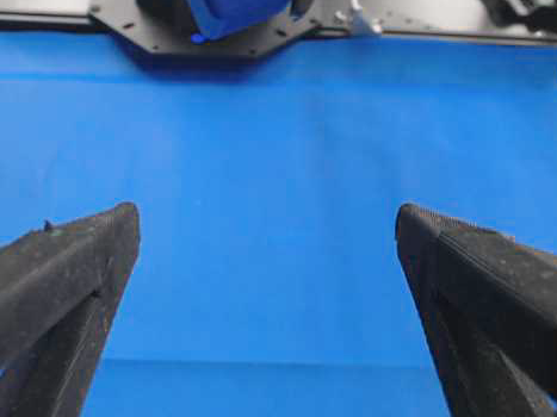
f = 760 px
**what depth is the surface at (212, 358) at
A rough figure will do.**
43 cm

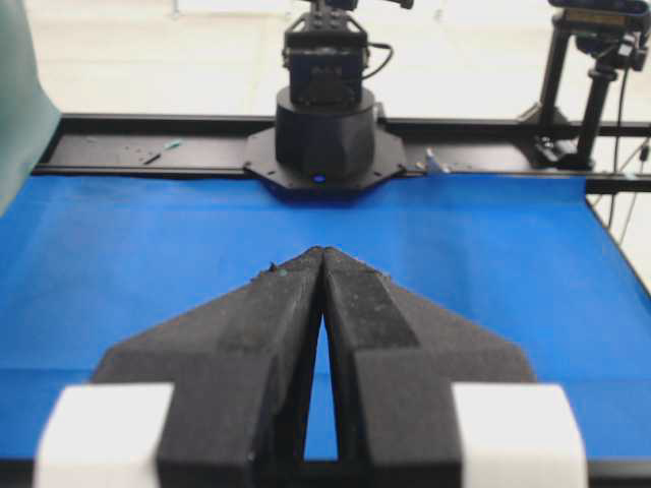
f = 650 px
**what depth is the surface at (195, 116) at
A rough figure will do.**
94 cm

